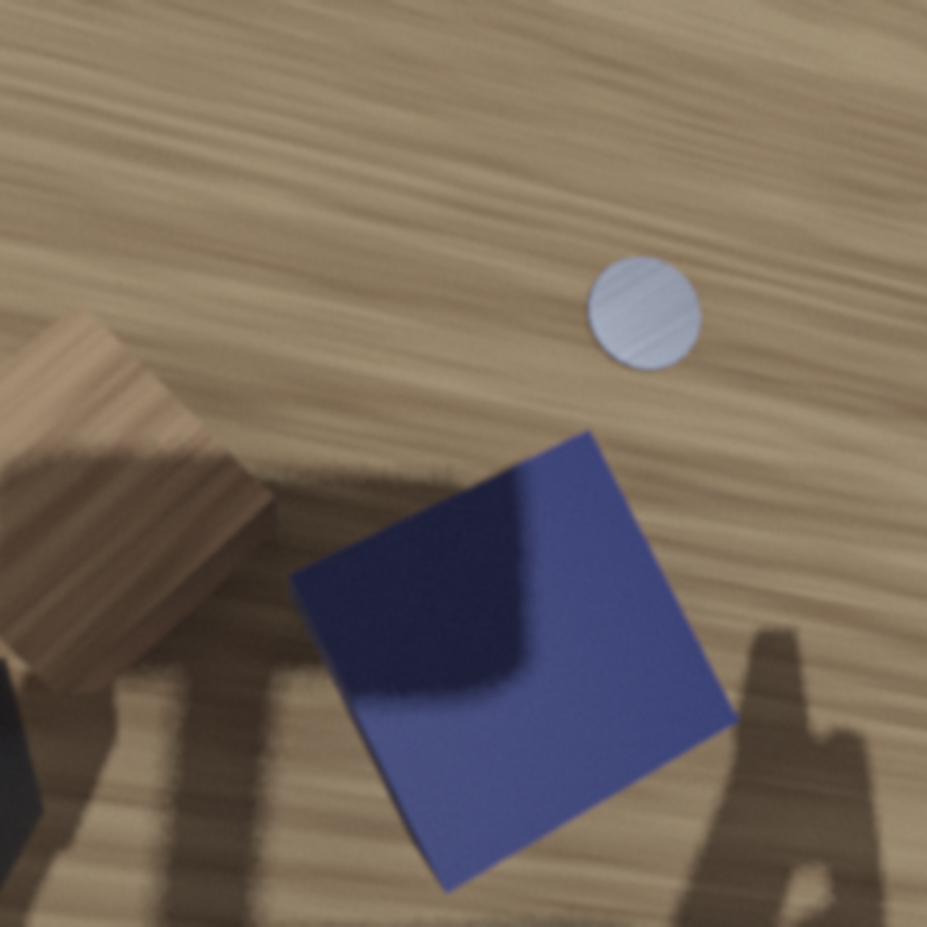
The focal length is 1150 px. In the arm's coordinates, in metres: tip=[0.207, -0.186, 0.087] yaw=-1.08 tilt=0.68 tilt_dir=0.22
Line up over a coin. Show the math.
Coin: pixel (642, 315)
Spot straight below the gripper: (497, 729)
Offset right in the picture ~ 0.031 m
Offset up in the picture ~ 0.072 m
Picture right, in the arm's axes = (cos(yaw), sin(yaw)) = (cos(-1.08), sin(-1.08)) = (0.471, -0.882)
Picture up, in the arm's axes = (-sin(yaw), cos(yaw)) = (0.882, 0.471)
Move = offset right * picture right + offset up * picture up = 0.031 * (0.471, -0.882) + 0.072 * (0.882, 0.471) = (0.078, 0.007) m
Goal = tip + move = (0.207, -0.186) + (0.078, 0.007) = (0.285, -0.179) m
Length of the move = sqrt(0.078**2 + 0.007**2) = 0.078 m
Already lined up (within 0.02 m)? 0.078 >= 0.02, so no
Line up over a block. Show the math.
Block: pixel (511, 657)
Spot straight below the gripper: (497, 729)
Offset right in the picture ~ 0.002 m
Offset up in the picture ~ 0.009 m
Picture right, in the arm's axes = (cos(yaw), sin(yaw)) = (cos(-1.08), sin(-1.08)) = (0.471, -0.882)
Picture up, in the arm's axes = (-sin(yaw), cos(yaw)) = (0.882, 0.471)
Move = offset right * picture right + offset up * picture up = 0.002 * (0.471, -0.882) + 0.009 * (0.882, 0.471) = (0.009, 0.002) m
Goal = tip + move = (0.207, -0.186) + (0.009, 0.002) = (0.216, -0.184) m
Length of the move = sqrt(0.009**2 + 0.002**2) = 0.009 m
Already lined up (within 0.02 m)? 0.009 < 0.02, so yes
